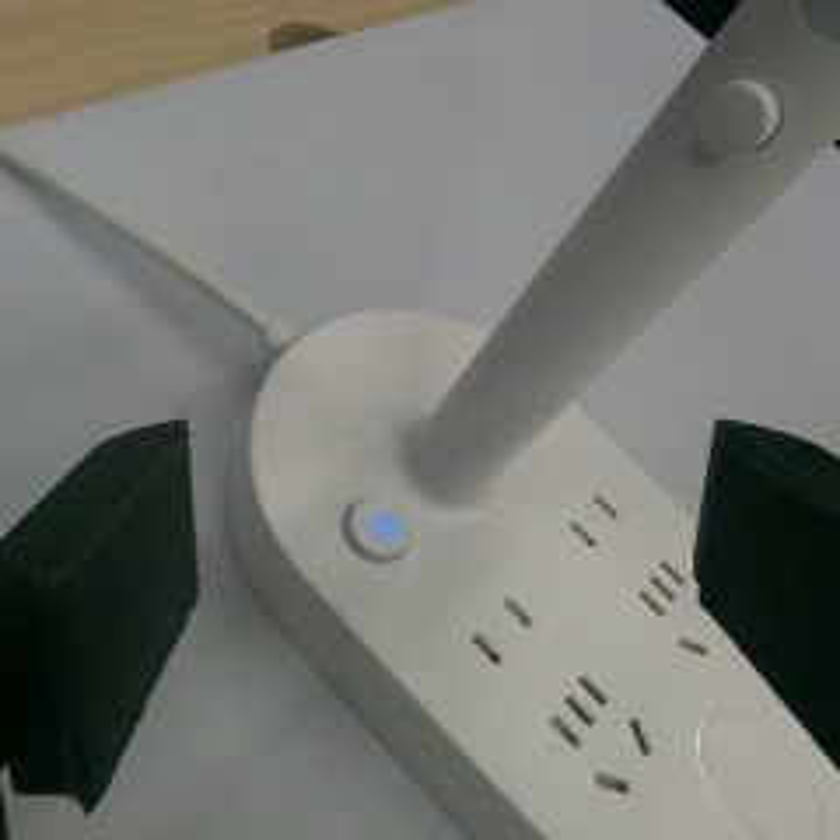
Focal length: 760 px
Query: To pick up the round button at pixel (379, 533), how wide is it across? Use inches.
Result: 0.6 in
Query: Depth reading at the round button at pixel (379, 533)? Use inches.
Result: 6.8 in
